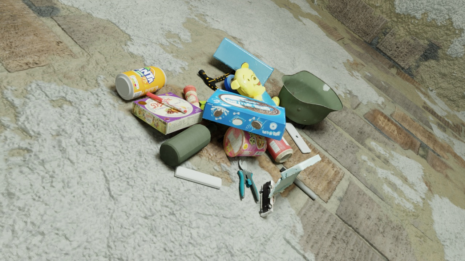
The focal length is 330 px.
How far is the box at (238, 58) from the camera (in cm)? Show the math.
Edges: (218, 46), (268, 78)
True size: about 23.8 cm
Size in pixels = sqrt((268 - 218)^2 + (78 - 46)^2) = 59 px
Distance = focal length * true size / size in pixels = 330 * 23.8 / 59 = 133.1 cm
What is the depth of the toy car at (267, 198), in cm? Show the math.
Edges: (267, 181), (265, 216)
True size: about 10.0 cm
Size in pixels = sqrt((267 - 265)^2 + (216 - 181)^2) = 35 px
Distance = focal length * true size / size in pixels = 330 * 10.0 / 35 = 94.3 cm
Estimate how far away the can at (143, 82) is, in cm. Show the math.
Edges: (116, 88), (165, 75)
True size: about 15.4 cm
Size in pixels = sqrt((165 - 116)^2 + (88 - 75)^2) = 51 px
Distance = focal length * true size / size in pixels = 330 * 15.4 / 51 = 99.6 cm
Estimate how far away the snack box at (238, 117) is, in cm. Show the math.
Edges: (206, 102), (285, 125)
True size: about 25.3 cm
Size in pixels = sqrt((285 - 206)^2 + (125 - 102)^2) = 82 px
Distance = focal length * true size / size in pixels = 330 * 25.3 / 82 = 101.8 cm
